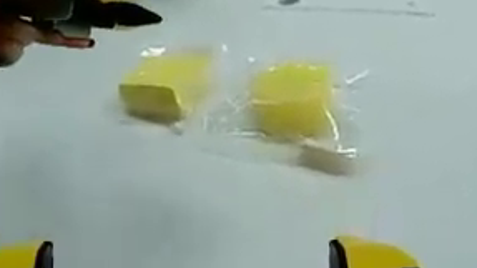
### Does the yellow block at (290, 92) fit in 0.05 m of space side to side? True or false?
False

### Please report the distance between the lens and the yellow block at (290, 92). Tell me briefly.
The yellow block at (290, 92) sits about 0.311 m away.

